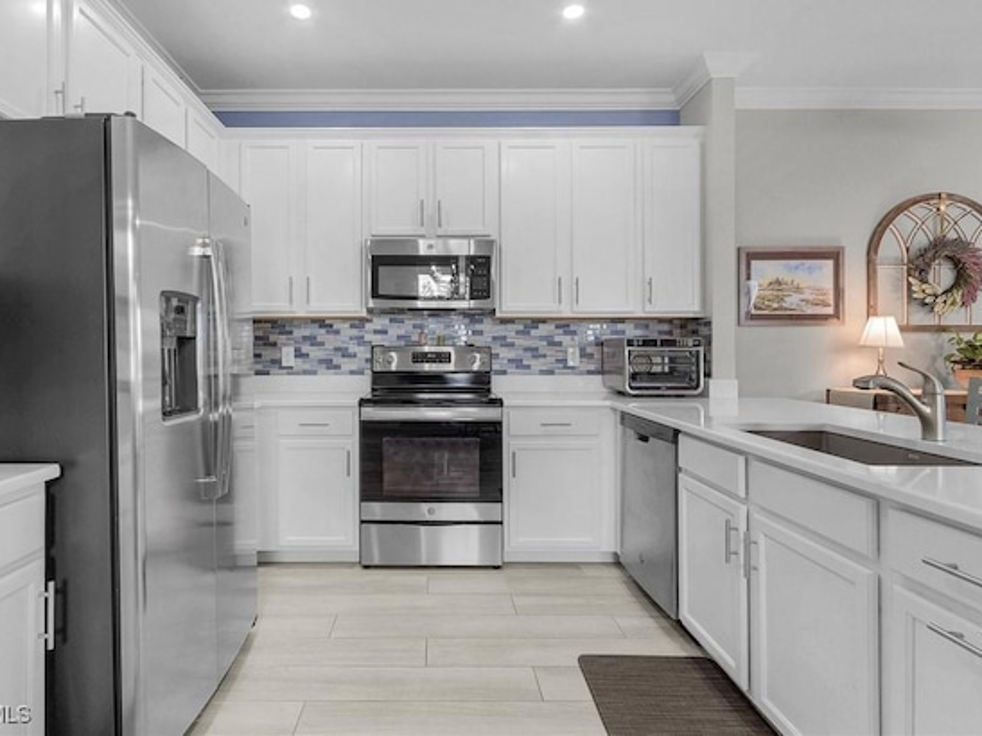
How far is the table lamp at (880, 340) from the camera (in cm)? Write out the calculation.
Edges: (881, 315), (881, 375)
Real span ≈ 37.2 cm
Span in pixels = 375 - 315 = 60 px
Focal length ≈ 620 px
Depth = focal length * real span / span in pixels = 620 * 37.2 / 60 = 384.4 cm
